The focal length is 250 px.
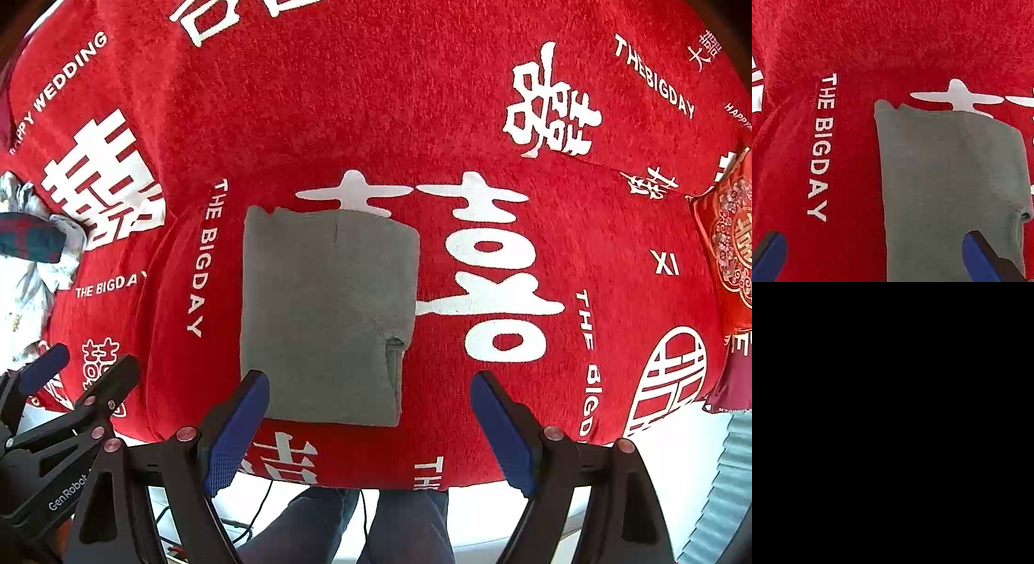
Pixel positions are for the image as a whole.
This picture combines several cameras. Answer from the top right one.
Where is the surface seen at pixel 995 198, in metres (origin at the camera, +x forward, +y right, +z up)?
(0.343, 0.155, -0.083)

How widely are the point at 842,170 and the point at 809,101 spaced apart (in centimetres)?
18.6

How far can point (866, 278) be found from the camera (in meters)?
0.348

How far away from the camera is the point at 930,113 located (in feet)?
1.419

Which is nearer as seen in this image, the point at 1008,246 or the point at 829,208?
the point at 1008,246

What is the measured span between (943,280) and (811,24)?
0.459m

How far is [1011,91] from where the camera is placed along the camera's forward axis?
49.9cm

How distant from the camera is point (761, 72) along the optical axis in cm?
50.4

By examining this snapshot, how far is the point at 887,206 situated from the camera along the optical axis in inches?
13.98

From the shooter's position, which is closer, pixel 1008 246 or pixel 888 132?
pixel 1008 246

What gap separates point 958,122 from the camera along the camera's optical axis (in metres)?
0.413

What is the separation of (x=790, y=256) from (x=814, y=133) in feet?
0.778

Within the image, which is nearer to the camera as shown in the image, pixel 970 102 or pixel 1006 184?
pixel 1006 184

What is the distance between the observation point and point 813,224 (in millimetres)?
386

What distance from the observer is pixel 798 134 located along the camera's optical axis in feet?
1.547

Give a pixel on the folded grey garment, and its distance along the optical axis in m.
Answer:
[951,196], 0.348 m

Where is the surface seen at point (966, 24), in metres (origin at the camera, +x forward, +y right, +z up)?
(0.386, 0.130, 0.205)

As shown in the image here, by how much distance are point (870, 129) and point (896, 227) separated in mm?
197
